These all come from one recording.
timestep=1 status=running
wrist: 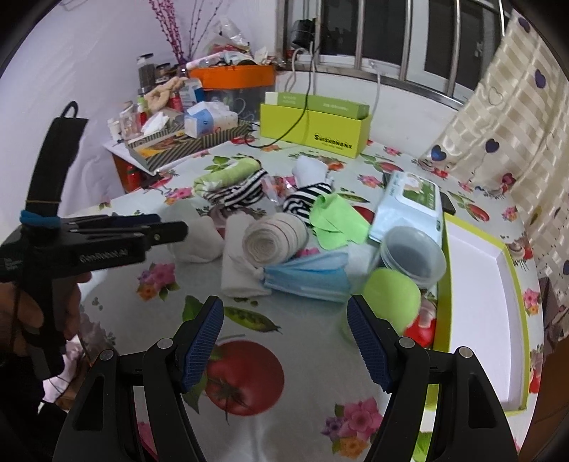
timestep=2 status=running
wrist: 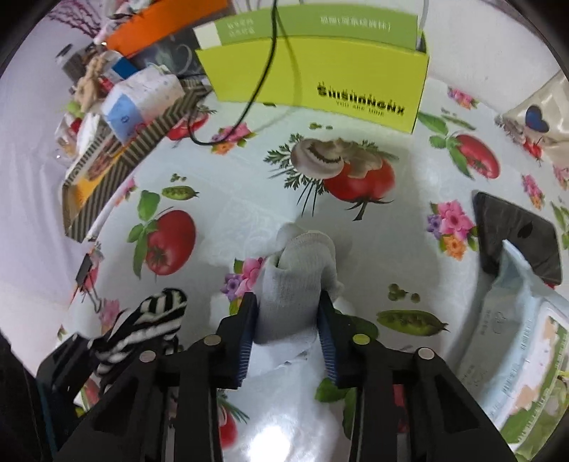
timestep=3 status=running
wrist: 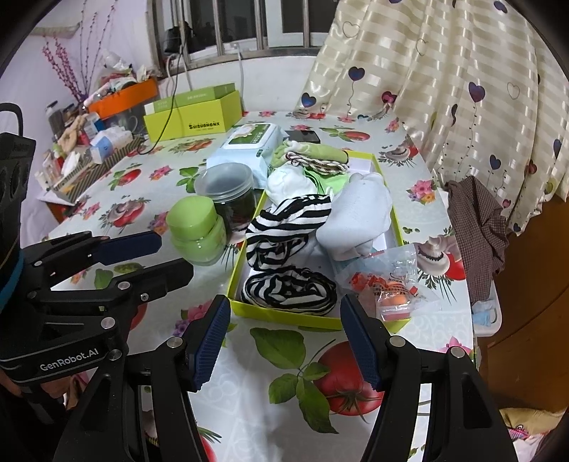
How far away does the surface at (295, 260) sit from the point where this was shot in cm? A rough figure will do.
19 cm
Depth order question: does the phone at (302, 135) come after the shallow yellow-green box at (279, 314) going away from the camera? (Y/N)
Y
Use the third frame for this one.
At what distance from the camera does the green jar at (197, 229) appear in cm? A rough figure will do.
19 cm
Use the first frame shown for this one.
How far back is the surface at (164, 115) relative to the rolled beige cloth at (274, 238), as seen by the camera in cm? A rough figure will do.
40 cm
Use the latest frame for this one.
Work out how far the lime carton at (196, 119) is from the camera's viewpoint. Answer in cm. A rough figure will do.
49 cm
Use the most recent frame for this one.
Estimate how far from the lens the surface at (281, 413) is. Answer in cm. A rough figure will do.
13 cm
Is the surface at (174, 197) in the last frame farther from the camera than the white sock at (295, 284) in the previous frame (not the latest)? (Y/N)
Y
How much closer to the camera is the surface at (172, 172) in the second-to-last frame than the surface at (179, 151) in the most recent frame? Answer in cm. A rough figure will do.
23 cm
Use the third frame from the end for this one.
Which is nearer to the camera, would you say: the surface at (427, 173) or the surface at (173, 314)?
The surface at (173, 314)
